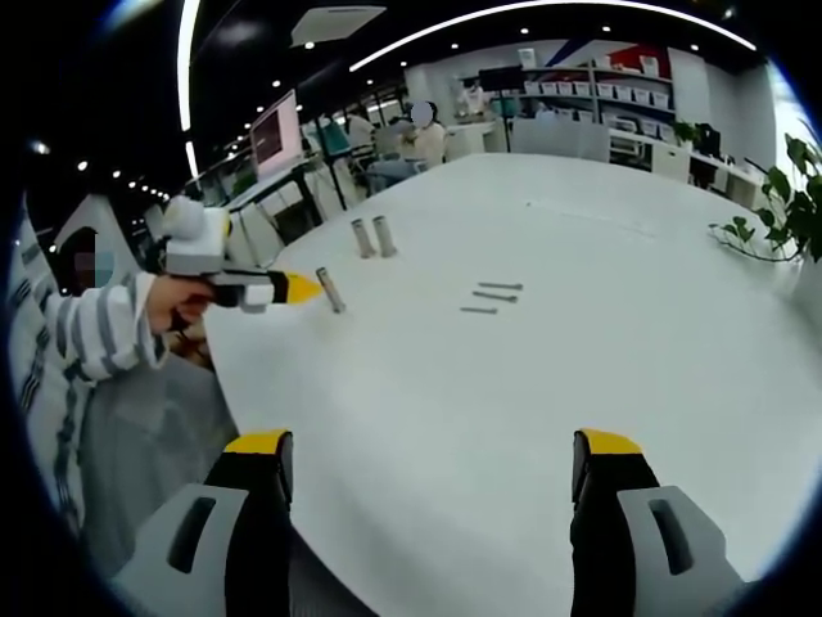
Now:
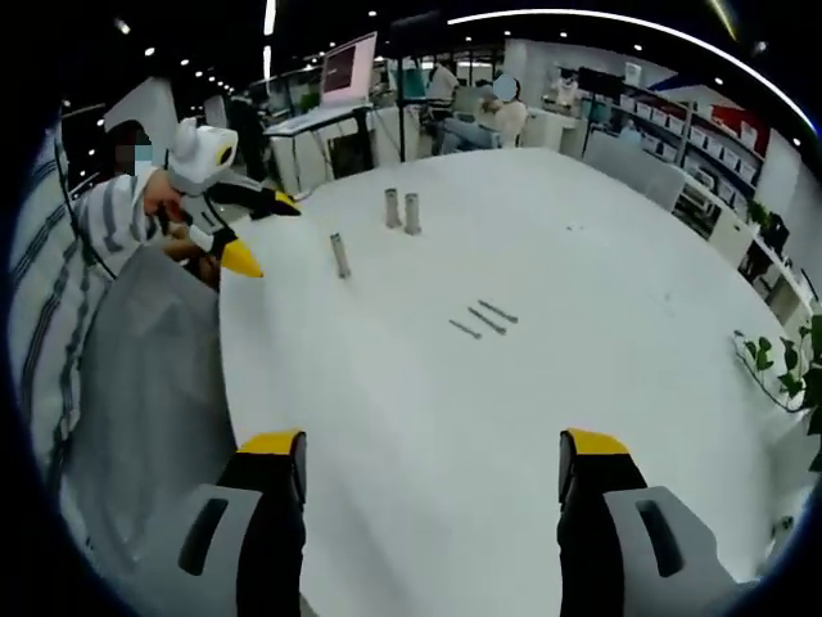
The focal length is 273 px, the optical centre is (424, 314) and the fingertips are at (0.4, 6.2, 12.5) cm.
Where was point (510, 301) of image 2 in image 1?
[507, 274]
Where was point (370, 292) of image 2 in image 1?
[369, 315]
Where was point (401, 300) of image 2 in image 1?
[404, 309]
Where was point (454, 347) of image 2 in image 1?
[474, 328]
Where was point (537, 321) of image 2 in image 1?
[539, 283]
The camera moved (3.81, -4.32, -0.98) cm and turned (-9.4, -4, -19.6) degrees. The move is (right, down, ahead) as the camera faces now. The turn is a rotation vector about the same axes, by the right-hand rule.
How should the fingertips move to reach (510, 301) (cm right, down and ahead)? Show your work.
In image 1: (507, 274)
Lens distortion: small
With the camera's turn undone = (507, 274) rotated by (9.4, 4, 19.6) degrees = (548, 262)
Parallax in y = 262 - 301 = -39 px
Pixels from centre = 262 - 314 = -52 px
Depth = (focal length * move down - pixels from centre * move ahead) / parallax = (273 * (-4.32) - (-52) * (-0.98)) / (-39) = (-1179.36 - 50.96) / (-39) = -1230.32 / (-39) = 31.5 cm
Right of the camera ≈ 10.3 cm
Down from the camera ≈ -1.5 cm
From the fingertips = (right, down, depth) - fingertips = (10.3, -1.5, 31.5) - (0.4, 6.2, 12.5) = (9.9, -7.7, 19.0) cm
Between the fingers? no
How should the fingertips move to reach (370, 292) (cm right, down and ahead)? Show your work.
In image 1: (369, 315)
Lens distortion: small
With the camera's turn undone = (369, 315) rotated by (9.4, 4, 19.6) degrees = (398, 255)
Parallax in y = 255 - 292 = -37 px
Pixels from centre = 255 - 314 = -59 px
Depth = (focal length * move down - pixels from centre * move ahead) / parallax = (273 * (-4.32) - (-59) * (-0.98)) / (-37) = (-1179.36 - 57.82) / (-37) = -1237.18 / (-37) = 33.4 cm
Right of the camera = (x - centre x) * depth / focal length = (370 - 424) * 33.4 / 273 = -6.6 cm
Down from the camera = (y - centre y) * depth / focal length = (292 - 314) * 33.4 / 273 = -2.7 cm
From the fingertips = (right, down, depth) - fingertips = (-6.6, -2.7, 33.4) - (0.4, 6.2, 12.5) = (-7.0, -8.9, 20.9) cm
Between the fingers? no
